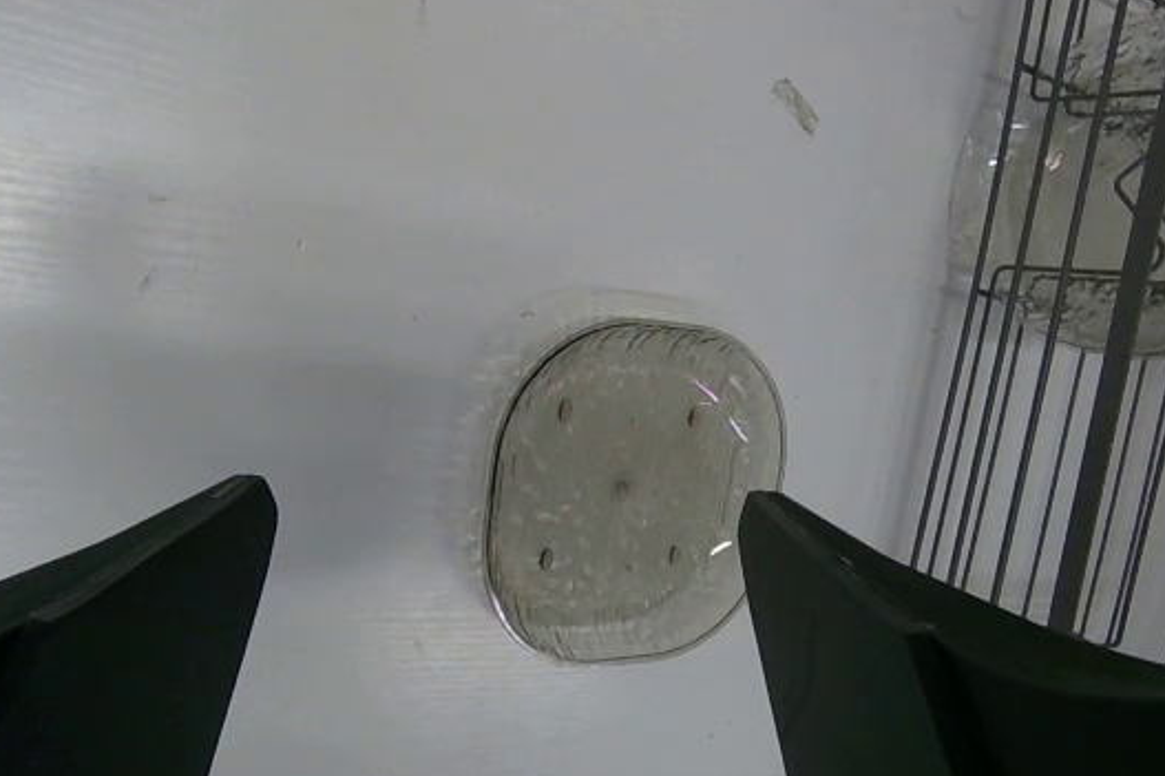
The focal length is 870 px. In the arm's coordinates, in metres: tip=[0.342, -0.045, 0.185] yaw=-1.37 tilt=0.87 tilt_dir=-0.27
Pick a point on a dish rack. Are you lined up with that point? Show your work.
Dish rack: pixel (1084, 472)
Where the gripper would land if lowered vertically: (290, 391)
Gap right in the image ~ 0.291 m
Gap up in the image ~ -0.037 m
Image right, in the arm's axes = (cos(yaw), sin(yaw)) = (cos(-1.37), sin(-1.37)) = (0.199, -0.980)
Image up, in the arm's axes = (-sin(yaw), cos(yaw)) = (0.980, 0.199)
Move = gap right * image right + gap up * image up = 0.291 * (0.199, -0.980) + (-0.037) * (0.980, 0.199) = (0.022, -0.293) m
Goal = tip + move = (0.342, -0.045) + (0.022, -0.293) = (0.364, -0.338) m
Distance to move = sqrt(0.022**2 + (-0.293)**2) = 0.294 m
Lined up (within 0.02 m)? 0.294 >= 0.02, so no
